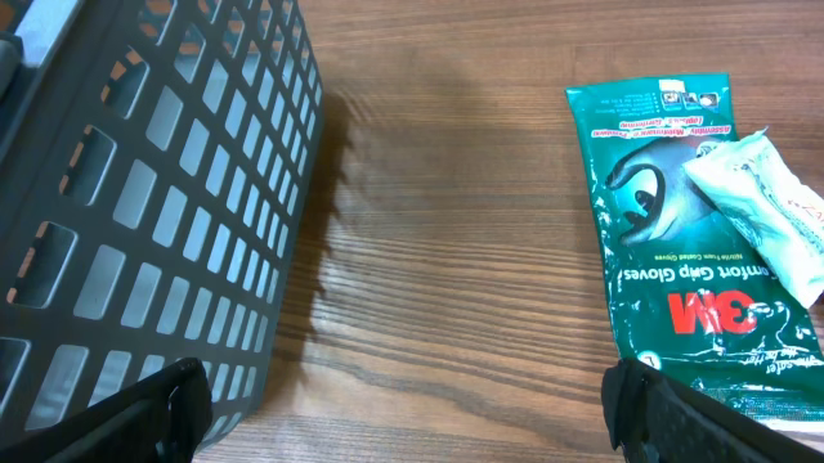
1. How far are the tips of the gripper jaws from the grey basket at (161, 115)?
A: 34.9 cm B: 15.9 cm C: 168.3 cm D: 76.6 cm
B: 15.9 cm
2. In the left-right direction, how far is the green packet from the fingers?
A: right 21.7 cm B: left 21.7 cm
A: right 21.7 cm
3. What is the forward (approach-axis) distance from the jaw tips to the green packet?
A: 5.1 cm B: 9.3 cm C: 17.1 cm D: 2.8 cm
C: 17.1 cm
